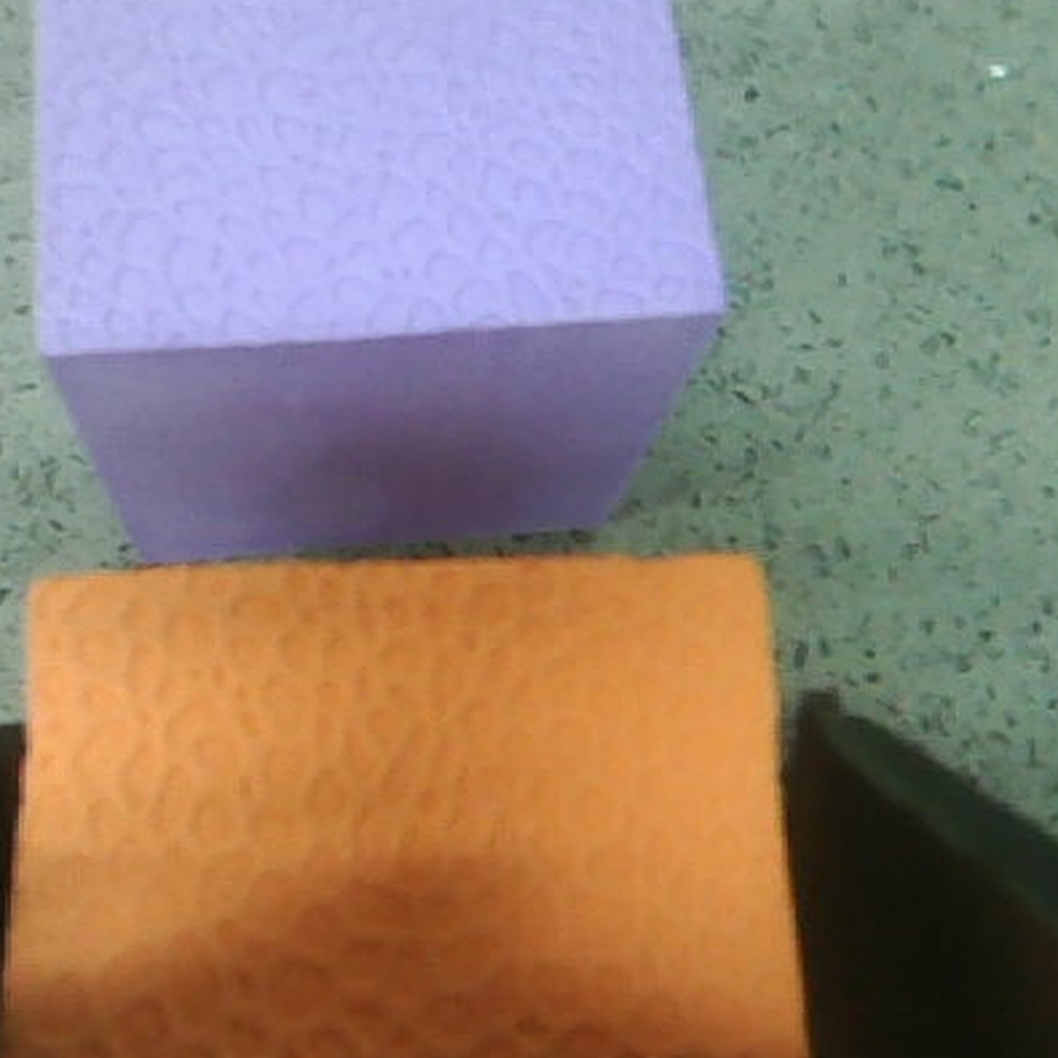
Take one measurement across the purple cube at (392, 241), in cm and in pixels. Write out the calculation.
Real span ≈ 6.0 cm
Edges: (41, 241), (713, 241)
Apparent span = 713 - 41 = 672 px
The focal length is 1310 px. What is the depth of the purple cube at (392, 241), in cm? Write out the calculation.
Distance = focal length · real span / apparent span = 1310 · 6.0 / 672 = 11.7 cm
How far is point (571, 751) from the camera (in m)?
0.10
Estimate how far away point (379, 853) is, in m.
0.10
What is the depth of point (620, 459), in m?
0.15
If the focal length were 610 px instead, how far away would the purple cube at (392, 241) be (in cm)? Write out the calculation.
Distance = focal length · real span / apparent span = 610 · 6.0 / 672 = 5.4 cm
